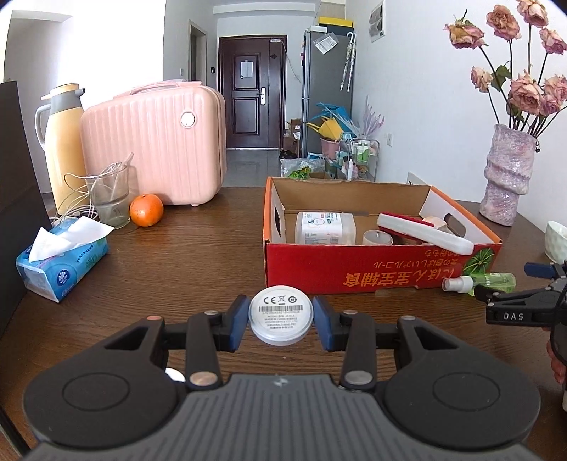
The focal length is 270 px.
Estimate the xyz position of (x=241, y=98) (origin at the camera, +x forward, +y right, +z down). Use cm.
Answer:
(415.7, -71.2, -242.2)

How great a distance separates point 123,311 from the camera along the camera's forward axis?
0.26 m

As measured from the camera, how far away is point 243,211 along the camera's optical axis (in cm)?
49.5

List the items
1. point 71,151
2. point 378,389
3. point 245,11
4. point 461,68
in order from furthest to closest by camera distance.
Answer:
point 245,11 → point 461,68 → point 71,151 → point 378,389

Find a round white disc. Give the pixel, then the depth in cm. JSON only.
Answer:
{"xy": [281, 316], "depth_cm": 12.6}

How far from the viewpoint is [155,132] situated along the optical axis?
1.361 feet

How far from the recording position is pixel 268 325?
12.2 centimetres

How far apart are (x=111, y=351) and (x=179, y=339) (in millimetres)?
33

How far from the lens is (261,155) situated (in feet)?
13.77

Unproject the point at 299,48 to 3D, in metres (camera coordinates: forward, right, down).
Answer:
(3.653, 0.293, -3.174)

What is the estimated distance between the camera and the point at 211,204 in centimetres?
52.1

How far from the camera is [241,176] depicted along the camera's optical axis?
3.22 m

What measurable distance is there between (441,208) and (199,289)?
0.43 metres

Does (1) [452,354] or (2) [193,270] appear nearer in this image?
(1) [452,354]

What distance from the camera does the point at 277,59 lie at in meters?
3.81

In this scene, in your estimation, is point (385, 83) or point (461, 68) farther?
point (385, 83)

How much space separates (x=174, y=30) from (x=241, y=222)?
296.8 cm

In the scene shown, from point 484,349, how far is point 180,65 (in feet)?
11.29
